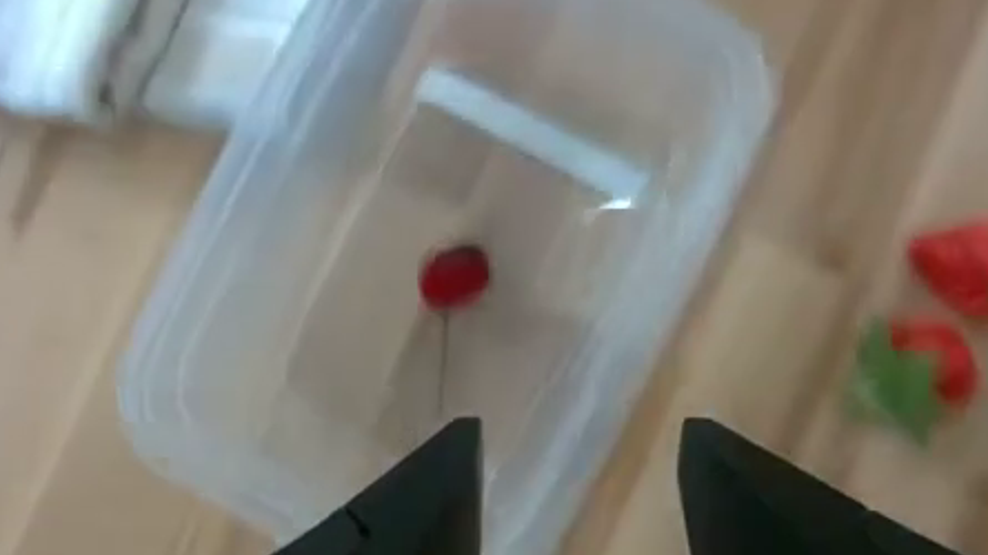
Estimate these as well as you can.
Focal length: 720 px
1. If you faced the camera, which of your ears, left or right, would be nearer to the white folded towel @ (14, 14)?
right
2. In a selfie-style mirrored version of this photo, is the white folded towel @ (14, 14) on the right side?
yes
